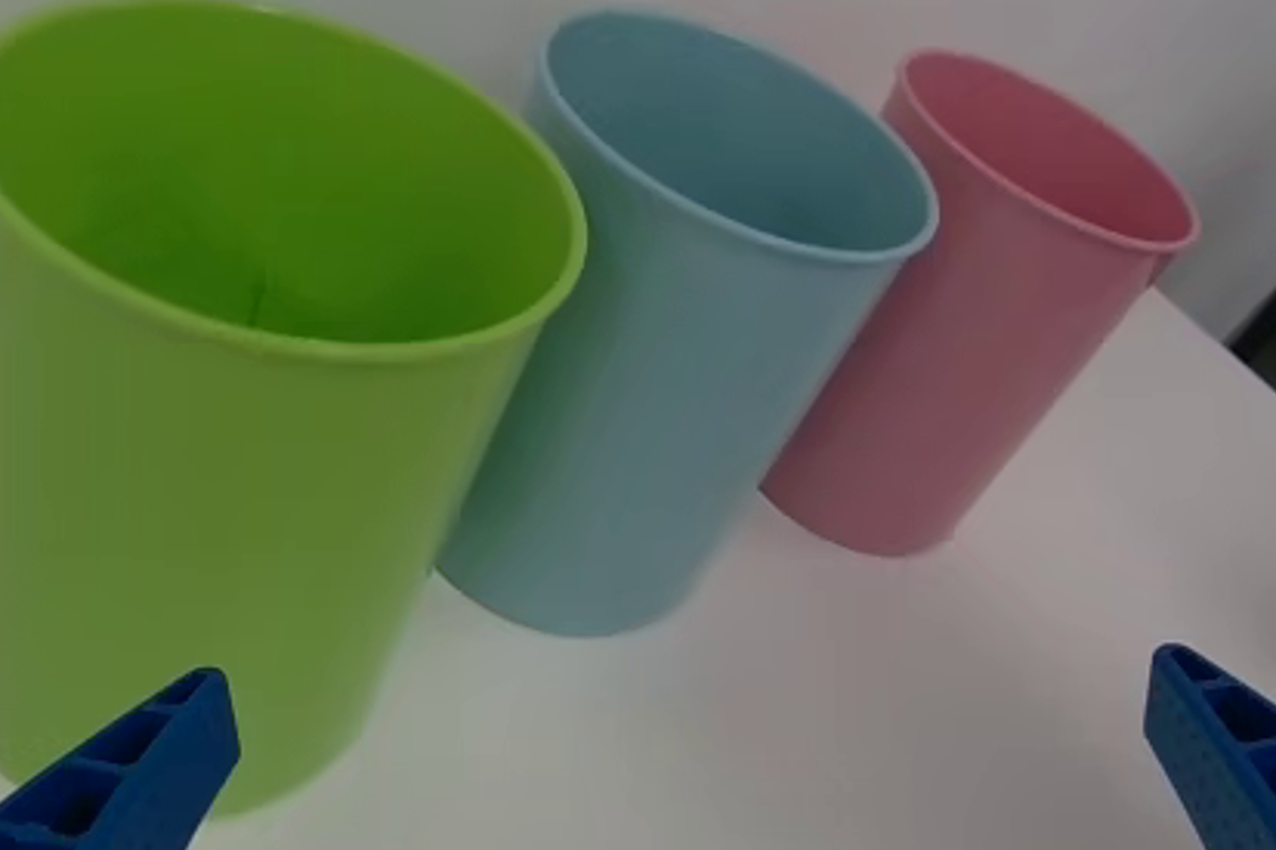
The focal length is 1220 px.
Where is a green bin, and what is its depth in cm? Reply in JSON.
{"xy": [245, 347], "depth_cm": 26.1}
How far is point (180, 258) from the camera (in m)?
0.429
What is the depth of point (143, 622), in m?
0.330
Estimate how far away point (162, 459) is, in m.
0.285
